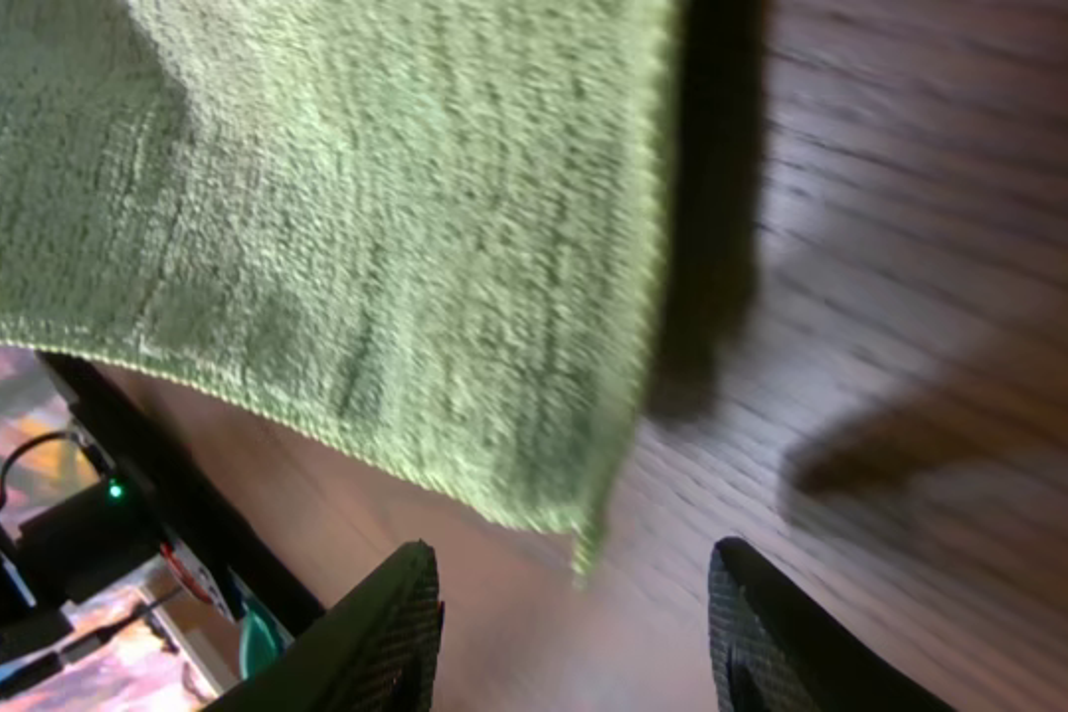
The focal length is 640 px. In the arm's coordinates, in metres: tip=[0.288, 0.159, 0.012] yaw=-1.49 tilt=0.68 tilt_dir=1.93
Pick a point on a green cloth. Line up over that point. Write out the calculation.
Green cloth: at (305, 204)
Spot straight below the gripper: (659, 484)
Gap right in the picture: about -0.085 m
Gap up in the picture: about 0.033 m
Picture right, in the arm's axes = (cos(yaw), sin(yaw)) = (cos(-1.49), sin(-1.49)) = (0.081, -0.997)
Picture up, in the arm's axes = (-sin(yaw), cos(yaw)) = (0.997, 0.081)
Move = gap right * picture right + gap up * picture up = -0.085 * (0.081, -0.997) + 0.033 * (0.997, 0.081) = (0.026, 0.087) m
Target = tip + move = (0.288, 0.159) + (0.026, 0.087) = (0.314, 0.246) m
Distance to move = sqrt(0.026^2 + 0.087^2) = 0.091 m
Lined up already (within 0.02 m)? 0.091 >= 0.02, so no
